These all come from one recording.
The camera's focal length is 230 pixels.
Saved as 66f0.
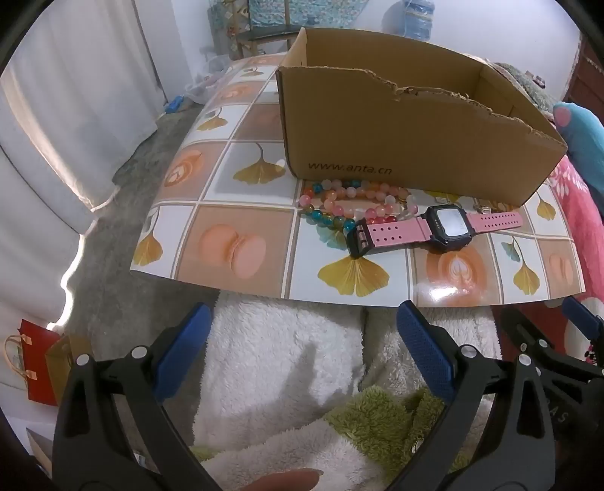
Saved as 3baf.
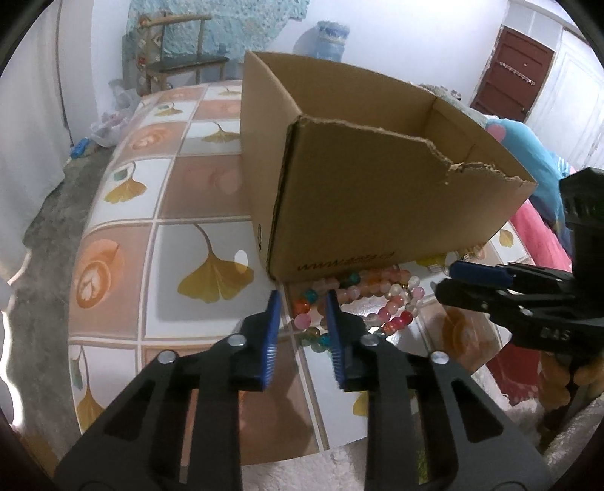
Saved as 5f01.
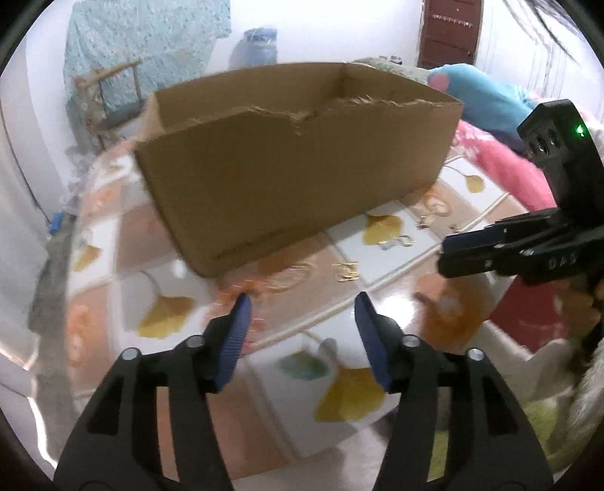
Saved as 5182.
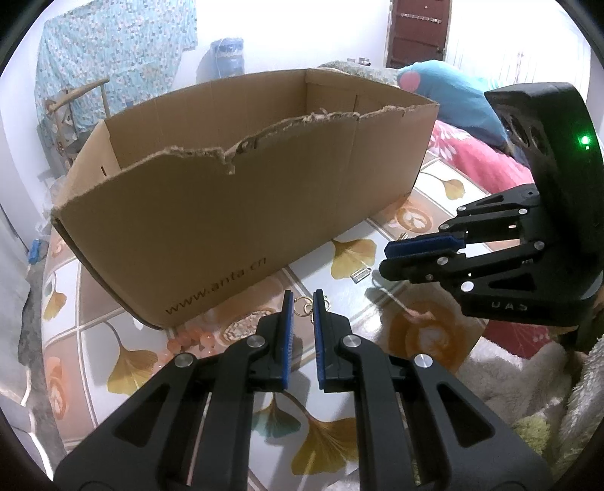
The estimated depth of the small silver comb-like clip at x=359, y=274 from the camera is 17.6 cm.
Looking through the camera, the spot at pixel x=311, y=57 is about 171.7 cm away.
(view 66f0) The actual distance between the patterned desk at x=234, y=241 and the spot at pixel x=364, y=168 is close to 13.2 cm.
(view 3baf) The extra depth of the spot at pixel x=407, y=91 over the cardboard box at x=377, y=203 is 17.4 cm.
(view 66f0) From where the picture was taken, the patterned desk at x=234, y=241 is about 19.2 cm away.
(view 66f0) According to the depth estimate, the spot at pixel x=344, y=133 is 16.7 cm from the camera.
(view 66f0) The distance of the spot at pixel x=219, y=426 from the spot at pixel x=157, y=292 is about 64.6 cm.
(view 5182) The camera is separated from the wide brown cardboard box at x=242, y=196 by 10.7 cm.
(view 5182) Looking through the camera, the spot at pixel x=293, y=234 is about 15.7 cm away.
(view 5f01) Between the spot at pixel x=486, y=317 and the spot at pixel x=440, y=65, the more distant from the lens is the spot at pixel x=440, y=65.
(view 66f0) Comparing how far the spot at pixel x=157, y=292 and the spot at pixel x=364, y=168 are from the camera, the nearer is the spot at pixel x=364, y=168.
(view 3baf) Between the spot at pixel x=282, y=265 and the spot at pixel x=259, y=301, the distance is 3.1 cm.
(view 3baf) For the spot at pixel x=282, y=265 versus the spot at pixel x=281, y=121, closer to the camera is the spot at pixel x=281, y=121.
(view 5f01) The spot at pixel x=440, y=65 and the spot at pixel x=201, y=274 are 319.1 cm apart.
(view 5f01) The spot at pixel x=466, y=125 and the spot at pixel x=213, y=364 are 56.7 cm apart.
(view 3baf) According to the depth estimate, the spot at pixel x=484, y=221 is 16.6 cm from the camera.
